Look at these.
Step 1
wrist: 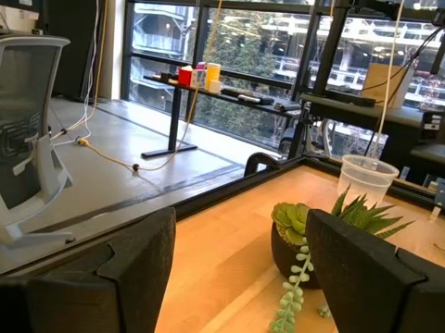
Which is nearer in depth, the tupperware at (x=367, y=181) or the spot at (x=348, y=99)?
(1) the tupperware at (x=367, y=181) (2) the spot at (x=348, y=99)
(1) the tupperware at (x=367, y=181)

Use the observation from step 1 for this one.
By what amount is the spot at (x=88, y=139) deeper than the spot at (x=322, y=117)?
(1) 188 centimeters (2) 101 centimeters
(1) 188 centimeters

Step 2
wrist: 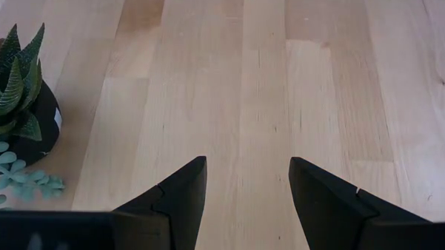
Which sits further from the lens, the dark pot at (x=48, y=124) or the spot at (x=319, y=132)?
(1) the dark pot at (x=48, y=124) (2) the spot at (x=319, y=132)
(2) the spot at (x=319, y=132)

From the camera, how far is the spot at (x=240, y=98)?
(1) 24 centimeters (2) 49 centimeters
(1) 24 centimeters

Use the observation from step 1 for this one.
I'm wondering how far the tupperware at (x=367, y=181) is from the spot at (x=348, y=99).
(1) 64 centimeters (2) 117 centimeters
(1) 64 centimeters

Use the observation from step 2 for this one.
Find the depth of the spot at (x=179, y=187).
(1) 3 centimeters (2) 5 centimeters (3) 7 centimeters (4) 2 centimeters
(3) 7 centimeters

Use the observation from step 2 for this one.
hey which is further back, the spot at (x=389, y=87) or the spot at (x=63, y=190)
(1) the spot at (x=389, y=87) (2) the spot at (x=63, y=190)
(1) the spot at (x=389, y=87)

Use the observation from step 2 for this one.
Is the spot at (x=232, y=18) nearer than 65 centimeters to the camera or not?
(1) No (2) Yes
(2) Yes

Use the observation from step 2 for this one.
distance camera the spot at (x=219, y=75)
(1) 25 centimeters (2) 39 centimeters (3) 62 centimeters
(1) 25 centimeters

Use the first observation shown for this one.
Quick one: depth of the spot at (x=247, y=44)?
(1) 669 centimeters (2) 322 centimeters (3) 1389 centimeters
(2) 322 centimeters

